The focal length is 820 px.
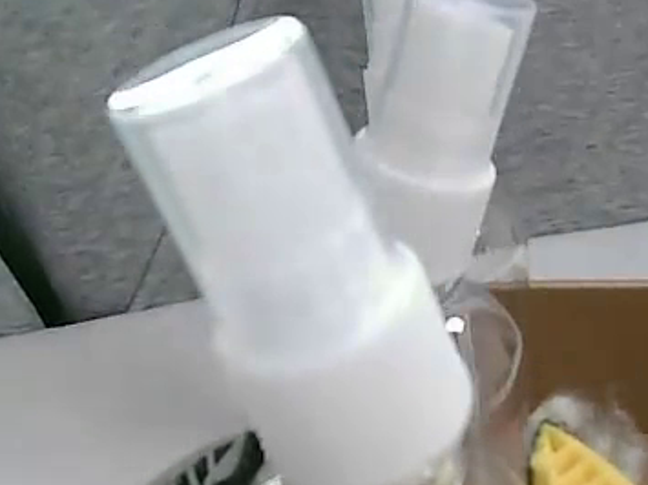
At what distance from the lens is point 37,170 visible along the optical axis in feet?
1.01

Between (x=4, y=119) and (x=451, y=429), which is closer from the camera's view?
(x=451, y=429)

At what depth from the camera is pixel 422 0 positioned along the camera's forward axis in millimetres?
132

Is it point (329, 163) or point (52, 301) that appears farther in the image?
point (52, 301)

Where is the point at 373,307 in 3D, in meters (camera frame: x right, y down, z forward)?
(0.006, 0.007, 0.092)

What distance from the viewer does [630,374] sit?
22.7 cm

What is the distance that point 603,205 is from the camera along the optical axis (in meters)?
0.32

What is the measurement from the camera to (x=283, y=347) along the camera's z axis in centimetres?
9.1

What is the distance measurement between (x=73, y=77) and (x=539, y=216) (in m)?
0.18

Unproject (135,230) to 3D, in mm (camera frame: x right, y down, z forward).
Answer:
(-72, -4, 318)

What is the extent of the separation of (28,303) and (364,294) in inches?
10.68

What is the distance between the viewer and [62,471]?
0.26 m

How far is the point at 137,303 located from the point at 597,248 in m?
0.18

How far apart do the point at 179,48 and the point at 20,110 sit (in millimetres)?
62

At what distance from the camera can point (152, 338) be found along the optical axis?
312 millimetres

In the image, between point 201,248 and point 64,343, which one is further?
point 64,343

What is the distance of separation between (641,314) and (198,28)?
16.9 cm

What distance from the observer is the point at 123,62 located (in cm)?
28.9

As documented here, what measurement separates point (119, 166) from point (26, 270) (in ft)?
0.21

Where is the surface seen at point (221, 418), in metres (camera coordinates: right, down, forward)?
(-0.034, 0.058, 0.269)

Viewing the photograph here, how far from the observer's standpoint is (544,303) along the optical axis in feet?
0.72
